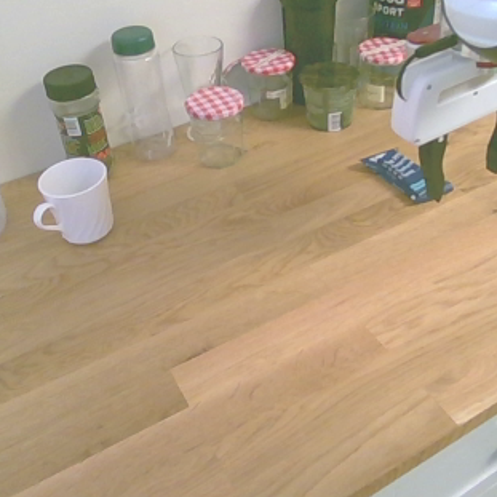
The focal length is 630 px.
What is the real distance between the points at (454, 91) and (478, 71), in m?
0.030
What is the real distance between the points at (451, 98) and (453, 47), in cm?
4.8
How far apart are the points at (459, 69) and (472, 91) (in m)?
0.037
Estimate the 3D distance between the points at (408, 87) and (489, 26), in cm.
15.1
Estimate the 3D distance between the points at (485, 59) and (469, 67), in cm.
1.6
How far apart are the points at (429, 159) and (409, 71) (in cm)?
12.4
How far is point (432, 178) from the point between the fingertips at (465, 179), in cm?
5.7
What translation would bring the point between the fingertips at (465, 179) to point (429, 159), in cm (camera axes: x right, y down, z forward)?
-5.5, -2.1, -4.9
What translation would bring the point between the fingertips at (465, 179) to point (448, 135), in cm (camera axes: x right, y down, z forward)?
-4.2, -4.4, -7.4
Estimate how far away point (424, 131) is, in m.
0.610
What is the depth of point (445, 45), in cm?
58.2
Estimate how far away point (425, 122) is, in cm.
60.4
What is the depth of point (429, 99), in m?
0.590
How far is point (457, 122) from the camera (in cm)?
62.8
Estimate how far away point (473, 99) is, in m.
0.622
